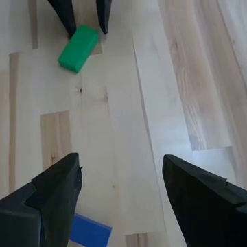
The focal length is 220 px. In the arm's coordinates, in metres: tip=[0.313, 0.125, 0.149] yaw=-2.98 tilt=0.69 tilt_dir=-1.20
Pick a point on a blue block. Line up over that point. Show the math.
Blue block: pixel (88, 230)
Spot straight below the gripper: (133, 182)
Error right in the picture ≈ -0.049 m
Error up in the picture ≈ -0.050 m
Picture right, in the arm's axes = (cos(yaw), sin(yaw)) = (cos(-2.98), sin(-2.98)) = (-0.987, -0.161)
Picture up, in the arm's axes = (-sin(yaw), cos(yaw)) = (0.161, -0.987)
Move = error right × picture right + error up × picture up = -0.049 × (-0.987, -0.161) + (-0.050) × (0.161, -0.987) = (0.040, 0.057) m
New position = tip + move = (0.313, 0.125) + (0.040, 0.057) = (0.353, 0.182) m
Length of the move = √(0.040² + 0.057²) = 0.070 m
Lined up before the move (within 0.02 m)? 0.070 ≥ 0.02, so no
